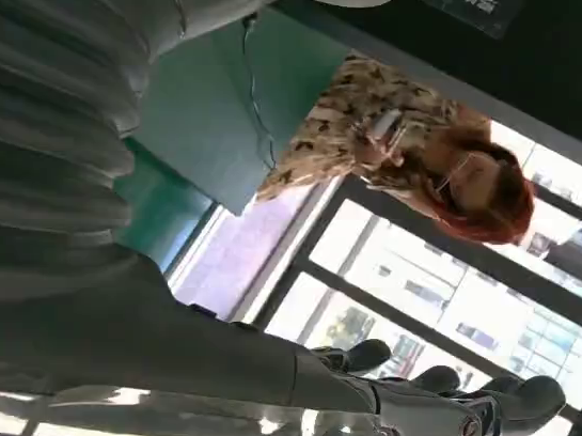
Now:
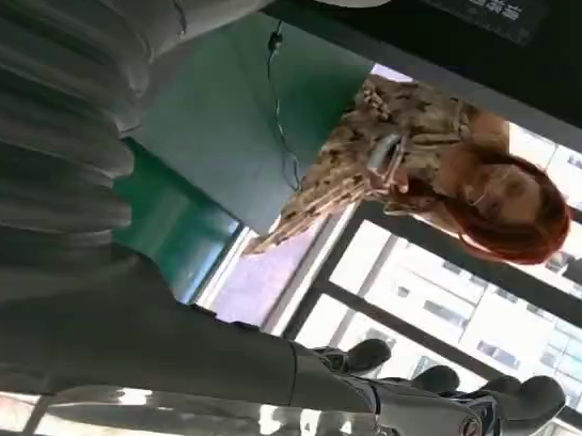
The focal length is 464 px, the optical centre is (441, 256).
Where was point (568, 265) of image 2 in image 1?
[550, 250]
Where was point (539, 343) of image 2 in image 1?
[518, 326]
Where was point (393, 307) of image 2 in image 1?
[373, 287]
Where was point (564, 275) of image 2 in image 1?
[545, 259]
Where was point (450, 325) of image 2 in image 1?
[430, 306]
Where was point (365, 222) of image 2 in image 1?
[346, 201]
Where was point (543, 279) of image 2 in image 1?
[522, 263]
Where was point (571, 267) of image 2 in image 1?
[553, 252]
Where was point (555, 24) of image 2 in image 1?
[531, 19]
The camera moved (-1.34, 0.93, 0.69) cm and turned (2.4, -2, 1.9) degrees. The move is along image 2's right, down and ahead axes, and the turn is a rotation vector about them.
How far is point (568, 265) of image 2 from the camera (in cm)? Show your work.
Same point in image 1: (550, 250)
Lens distortion: small
With the camera's turn undone = (550, 250) rotated by (-2.4, 2, -1.9) degrees = (567, 266)
Disparity in x = 567 - 568 = -1 px, too small to triangulate
Depth: about 280.3 cm
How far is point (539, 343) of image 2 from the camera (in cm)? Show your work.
Same point in image 1: (518, 326)
Lens distortion: small
With the camera's turn undone = (518, 326) rotated by (-2.4, 2, -1.9) degrees = (538, 344)
Disparity in x = 538 - 539 = -1 px, too small to triangulate
Depth: about 275.9 cm
